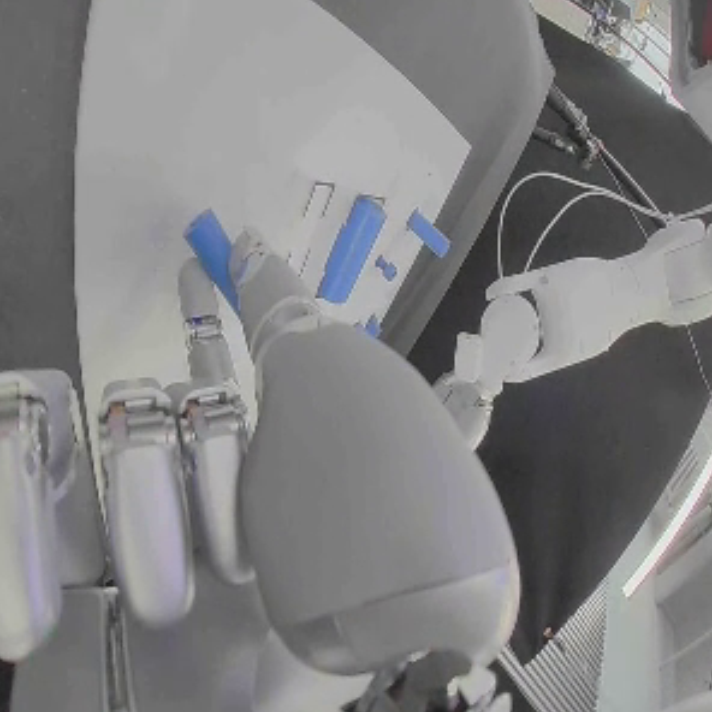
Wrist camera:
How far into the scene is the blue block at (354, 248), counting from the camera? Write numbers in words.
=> Twenty-one centimetres.
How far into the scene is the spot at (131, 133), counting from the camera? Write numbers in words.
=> Eight centimetres.
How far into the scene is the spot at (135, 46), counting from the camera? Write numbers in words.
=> Seven centimetres.
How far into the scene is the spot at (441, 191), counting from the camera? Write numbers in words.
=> Thirty-six centimetres.
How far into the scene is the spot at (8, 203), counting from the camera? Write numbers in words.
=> Six centimetres.
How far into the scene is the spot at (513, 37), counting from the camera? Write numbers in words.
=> Twenty-nine centimetres.
